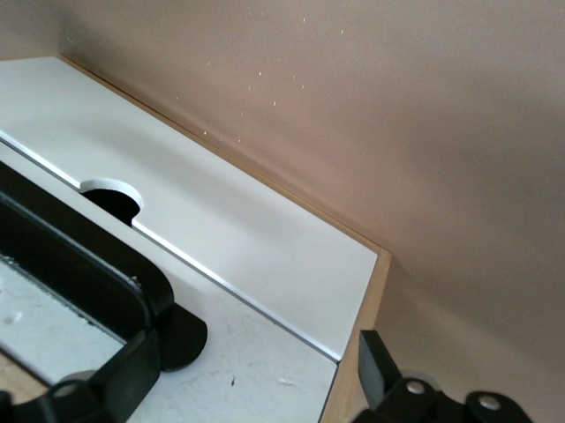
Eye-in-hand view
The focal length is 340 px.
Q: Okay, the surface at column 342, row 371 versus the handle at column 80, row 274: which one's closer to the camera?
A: handle at column 80, row 274
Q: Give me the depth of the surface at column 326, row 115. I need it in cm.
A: 23.2
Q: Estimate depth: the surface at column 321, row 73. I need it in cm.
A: 22.0
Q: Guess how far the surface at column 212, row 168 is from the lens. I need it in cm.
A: 24.9
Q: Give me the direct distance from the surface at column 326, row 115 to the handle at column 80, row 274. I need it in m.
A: 0.172
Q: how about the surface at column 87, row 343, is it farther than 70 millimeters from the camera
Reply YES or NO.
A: YES
